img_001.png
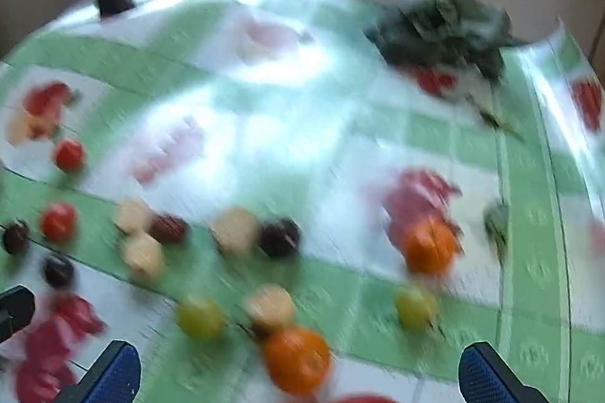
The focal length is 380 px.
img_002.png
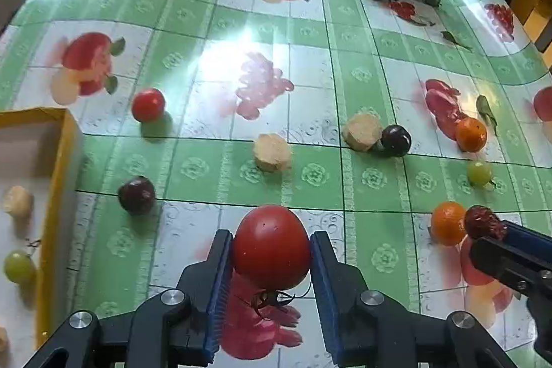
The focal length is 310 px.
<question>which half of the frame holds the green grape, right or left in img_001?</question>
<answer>right</answer>
